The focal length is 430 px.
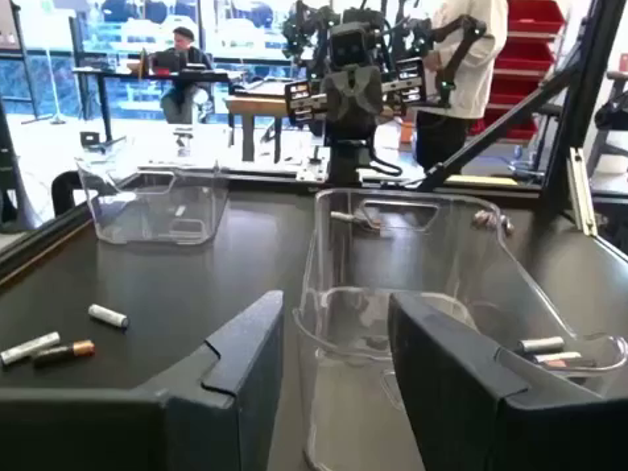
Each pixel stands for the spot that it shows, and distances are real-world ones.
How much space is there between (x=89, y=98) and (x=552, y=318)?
12.576ft

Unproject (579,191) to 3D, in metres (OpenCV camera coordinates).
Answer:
(0.364, -0.060, 0.595)

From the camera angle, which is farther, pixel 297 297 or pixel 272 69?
pixel 272 69

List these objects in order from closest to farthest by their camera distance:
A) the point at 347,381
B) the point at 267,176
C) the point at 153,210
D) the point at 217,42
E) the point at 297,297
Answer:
the point at 347,381
the point at 297,297
the point at 153,210
the point at 267,176
the point at 217,42

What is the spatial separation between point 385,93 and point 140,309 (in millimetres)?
390

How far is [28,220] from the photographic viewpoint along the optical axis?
206.6 centimetres

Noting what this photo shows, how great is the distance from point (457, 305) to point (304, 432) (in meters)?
0.21

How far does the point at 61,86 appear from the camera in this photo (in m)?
3.38

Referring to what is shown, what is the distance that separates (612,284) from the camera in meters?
0.48

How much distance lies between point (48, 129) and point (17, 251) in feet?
12.12

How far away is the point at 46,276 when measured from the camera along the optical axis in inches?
17.06

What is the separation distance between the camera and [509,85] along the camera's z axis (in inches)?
110.69

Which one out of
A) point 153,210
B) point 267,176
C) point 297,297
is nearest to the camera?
point 297,297

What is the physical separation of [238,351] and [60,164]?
3171 mm

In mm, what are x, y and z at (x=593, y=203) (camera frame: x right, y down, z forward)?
(410, -47, 637)

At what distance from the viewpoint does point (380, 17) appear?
1.792ft

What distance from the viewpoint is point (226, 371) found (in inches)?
2.52

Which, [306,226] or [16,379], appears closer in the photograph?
[16,379]

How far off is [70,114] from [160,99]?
0.84 metres

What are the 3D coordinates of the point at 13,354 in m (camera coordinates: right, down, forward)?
(-0.231, 0.091, 0.318)

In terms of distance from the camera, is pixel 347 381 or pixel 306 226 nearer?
pixel 347 381

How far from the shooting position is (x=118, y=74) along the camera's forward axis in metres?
3.21

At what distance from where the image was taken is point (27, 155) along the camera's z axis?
9.339 feet
